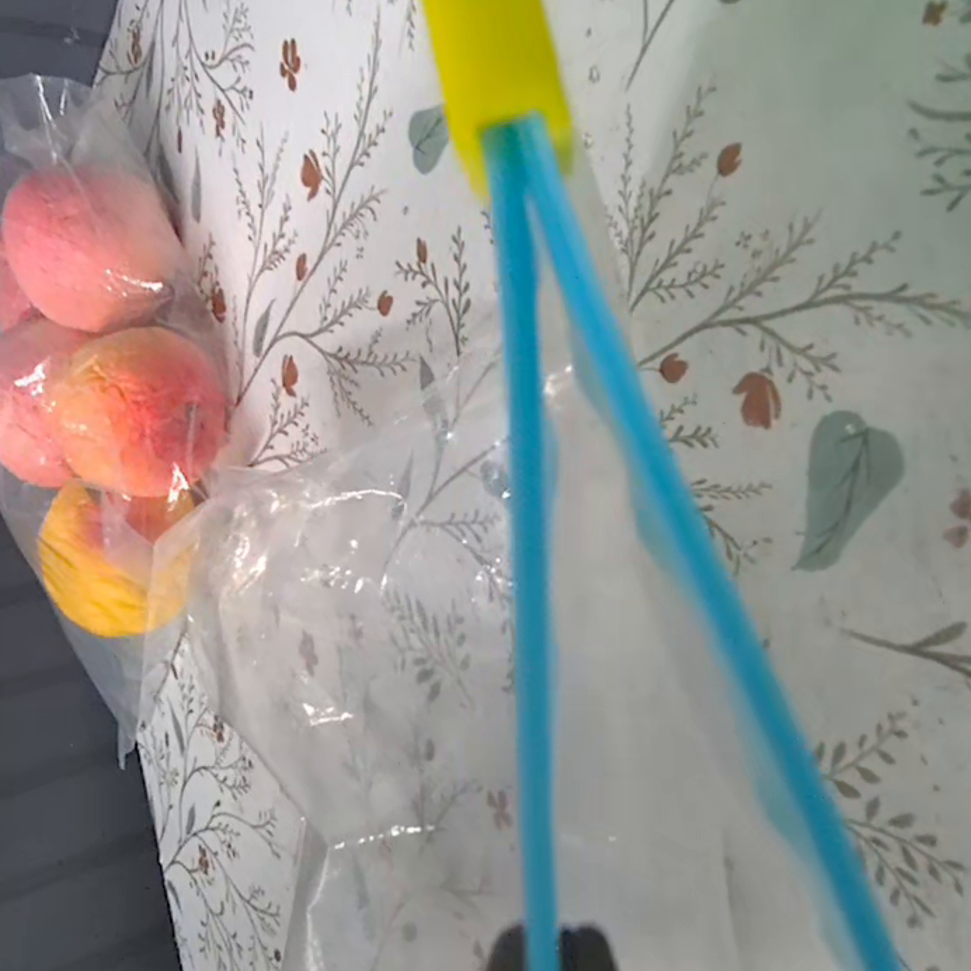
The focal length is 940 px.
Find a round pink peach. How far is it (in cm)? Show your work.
Position in the image: (20, 362)
Edges: (15, 476), (34, 318)
Apparent size = √((34 - 15)² + (476 - 318)²) = 159 px
Real size ≈ 6.6 cm
Depth = focal length × real size / apparent size = 940 × 6.6 / 159 = 39.0 cm
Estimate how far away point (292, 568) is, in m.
0.356
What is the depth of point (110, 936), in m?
0.600
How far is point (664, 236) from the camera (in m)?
0.212
